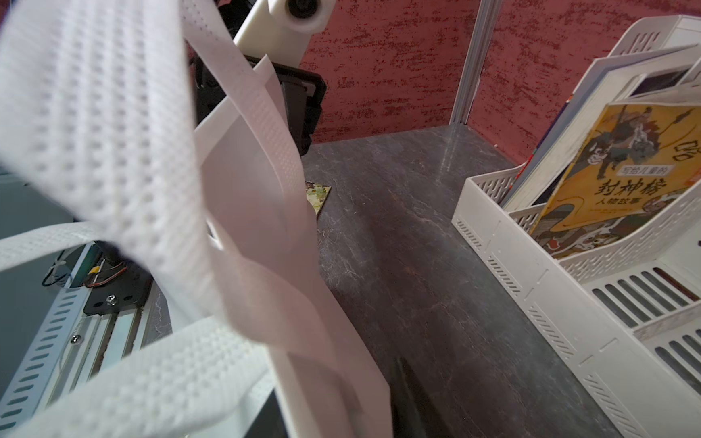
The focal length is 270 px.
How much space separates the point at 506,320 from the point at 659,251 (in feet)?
0.825

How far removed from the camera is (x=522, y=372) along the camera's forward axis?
31.3 centimetres

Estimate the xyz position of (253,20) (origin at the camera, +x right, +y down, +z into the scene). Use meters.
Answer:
(-0.064, -0.122, 0.178)

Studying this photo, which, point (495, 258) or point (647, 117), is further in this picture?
point (495, 258)

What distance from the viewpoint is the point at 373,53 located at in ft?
2.084

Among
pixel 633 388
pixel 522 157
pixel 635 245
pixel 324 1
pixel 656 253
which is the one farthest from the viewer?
pixel 522 157

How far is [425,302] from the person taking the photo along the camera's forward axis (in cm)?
37.1

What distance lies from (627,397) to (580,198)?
18.9 cm

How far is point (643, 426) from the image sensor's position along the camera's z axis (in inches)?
10.02

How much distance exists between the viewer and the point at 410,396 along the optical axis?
7.4 centimetres

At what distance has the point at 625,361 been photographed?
0.848ft

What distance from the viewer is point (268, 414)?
0.068m

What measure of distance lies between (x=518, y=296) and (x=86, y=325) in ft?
1.844

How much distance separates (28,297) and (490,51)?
974 millimetres

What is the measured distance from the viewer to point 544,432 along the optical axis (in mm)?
275

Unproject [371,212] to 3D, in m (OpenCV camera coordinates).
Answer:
(0.037, -0.012, 0.497)

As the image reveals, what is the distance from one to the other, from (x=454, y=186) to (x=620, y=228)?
0.822ft

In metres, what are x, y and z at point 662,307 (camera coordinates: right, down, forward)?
(0.414, 0.110, 0.369)

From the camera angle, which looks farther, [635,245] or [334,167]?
[334,167]

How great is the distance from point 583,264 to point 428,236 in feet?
0.650

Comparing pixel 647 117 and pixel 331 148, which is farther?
pixel 331 148

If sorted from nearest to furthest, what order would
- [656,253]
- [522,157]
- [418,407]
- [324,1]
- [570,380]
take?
[418,407] → [324,1] → [570,380] → [656,253] → [522,157]

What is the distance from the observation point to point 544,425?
0.278m
